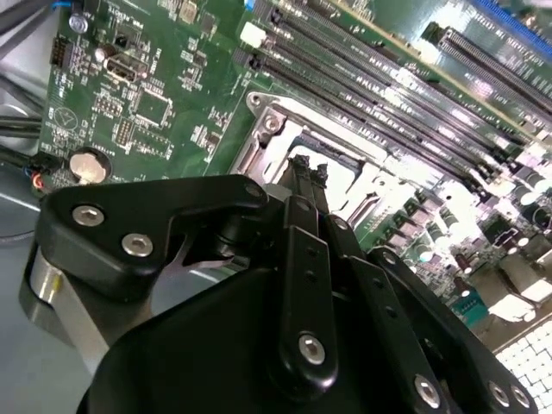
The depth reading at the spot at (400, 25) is 15.2 cm.
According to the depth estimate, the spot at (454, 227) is 20.3 cm from the camera.
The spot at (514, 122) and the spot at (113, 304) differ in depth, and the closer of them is the spot at (113, 304).
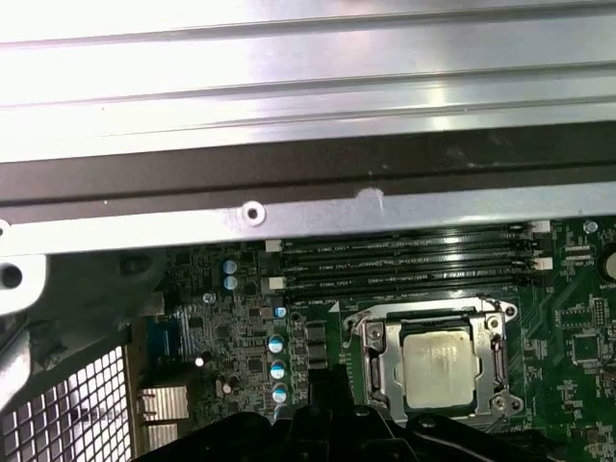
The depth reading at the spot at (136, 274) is 14.4 cm.
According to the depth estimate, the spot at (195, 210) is 7.4 cm from the camera.
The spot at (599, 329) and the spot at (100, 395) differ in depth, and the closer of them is the spot at (100, 395).
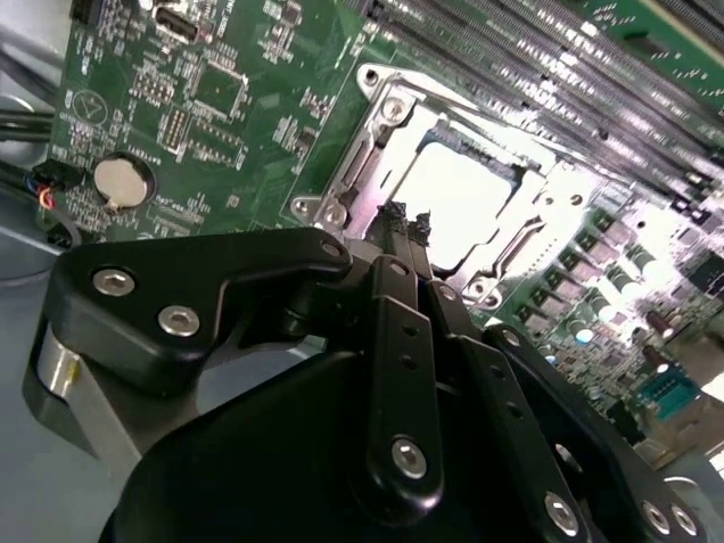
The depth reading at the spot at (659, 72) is 15.0 cm.
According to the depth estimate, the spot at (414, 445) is 6.5 cm from the camera.
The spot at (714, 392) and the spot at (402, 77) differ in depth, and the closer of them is the spot at (402, 77).
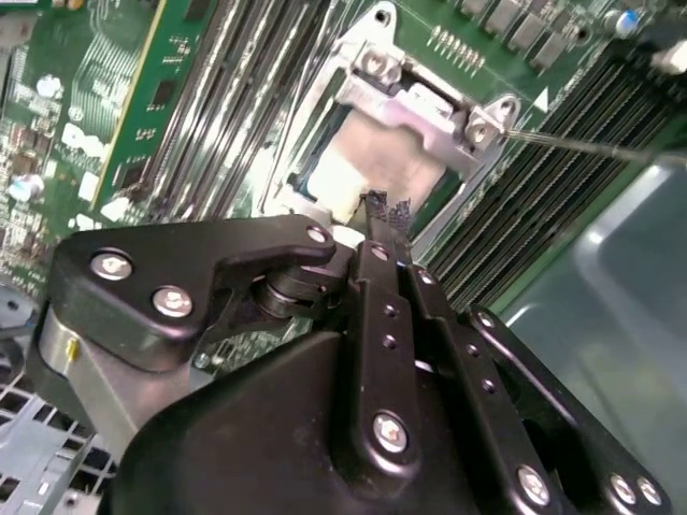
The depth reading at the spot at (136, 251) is 7.6 cm.
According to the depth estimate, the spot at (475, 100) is 15.6 cm from the camera.
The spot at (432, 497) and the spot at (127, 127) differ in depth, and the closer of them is the spot at (432, 497).
